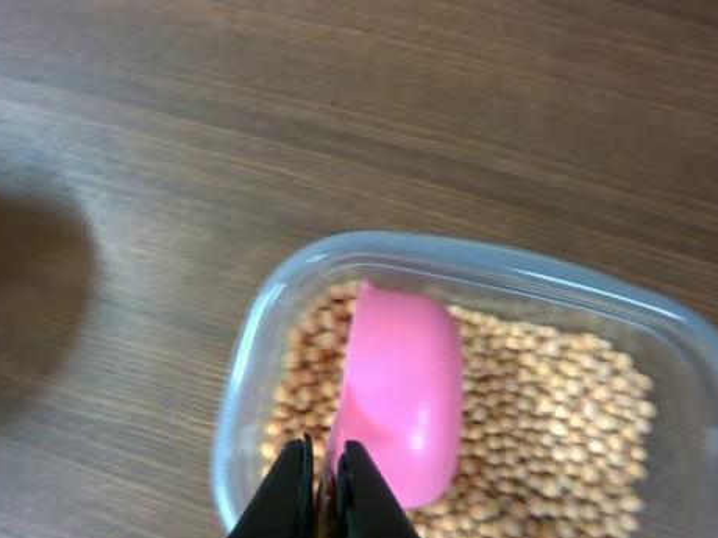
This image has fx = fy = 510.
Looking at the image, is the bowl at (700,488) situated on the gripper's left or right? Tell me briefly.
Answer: The bowl at (700,488) lies to the gripper's right.
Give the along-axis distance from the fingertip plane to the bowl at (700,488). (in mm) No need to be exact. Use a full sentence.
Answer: Along the tool axis, the bowl at (700,488) sits beyond the tool tip by 45 mm.
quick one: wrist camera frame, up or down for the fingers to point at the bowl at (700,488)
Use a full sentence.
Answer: In the camera picture, the jaws need to travel toward the bowl at (700,488) by going down.
